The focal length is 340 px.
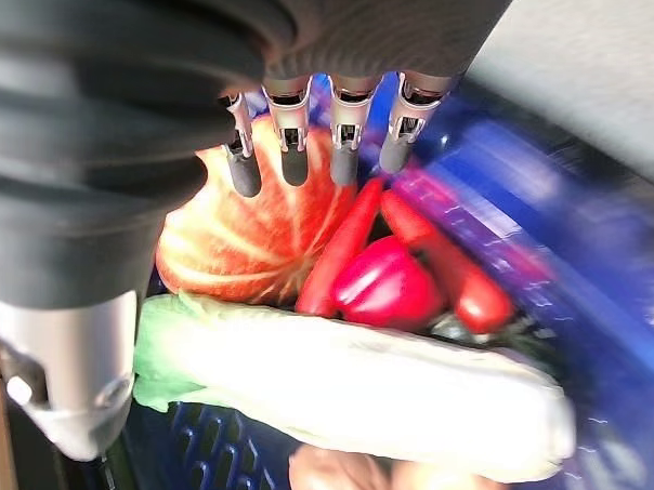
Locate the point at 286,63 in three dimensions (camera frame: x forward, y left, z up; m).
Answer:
(0.081, 0.009, 0.041)

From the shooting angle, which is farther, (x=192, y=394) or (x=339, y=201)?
(x=339, y=201)

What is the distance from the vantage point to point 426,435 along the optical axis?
20.0 centimetres

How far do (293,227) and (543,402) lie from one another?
0.214 metres

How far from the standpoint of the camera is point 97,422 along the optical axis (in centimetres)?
5.9

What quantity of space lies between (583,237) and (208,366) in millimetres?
228

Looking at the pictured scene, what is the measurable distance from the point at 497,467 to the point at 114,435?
208mm

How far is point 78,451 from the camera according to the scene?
0.061m

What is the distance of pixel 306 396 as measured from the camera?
218mm

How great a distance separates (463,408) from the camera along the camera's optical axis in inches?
7.89

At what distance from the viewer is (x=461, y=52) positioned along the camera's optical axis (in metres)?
0.087

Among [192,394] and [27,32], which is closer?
[27,32]

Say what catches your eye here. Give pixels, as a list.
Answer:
- red pepper (384,289)
- pumpkin (245,246)

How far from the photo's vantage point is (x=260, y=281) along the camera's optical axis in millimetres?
313

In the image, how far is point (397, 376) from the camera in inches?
8.29

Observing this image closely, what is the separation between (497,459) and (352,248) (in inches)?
7.38

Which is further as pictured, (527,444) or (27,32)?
(527,444)

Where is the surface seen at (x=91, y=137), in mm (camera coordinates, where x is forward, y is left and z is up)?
(42, 29, 13)
